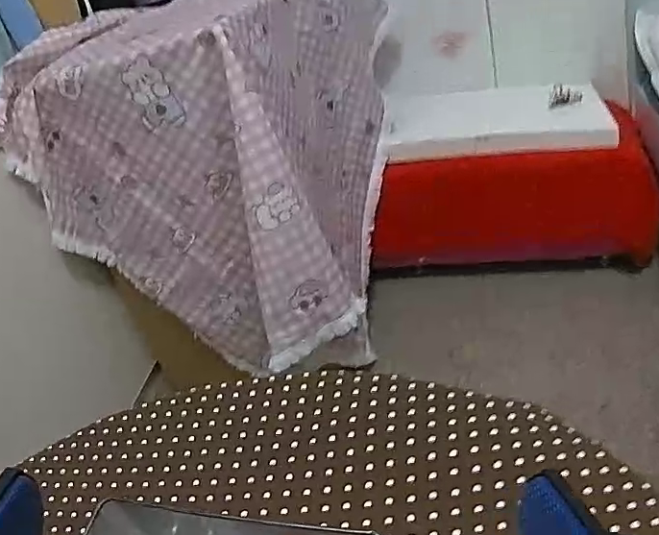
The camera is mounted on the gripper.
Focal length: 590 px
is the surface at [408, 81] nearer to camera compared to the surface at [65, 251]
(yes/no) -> no
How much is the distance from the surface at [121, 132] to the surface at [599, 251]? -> That's roughly 43.9 inches.
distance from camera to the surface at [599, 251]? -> I'd say 53.6 inches.
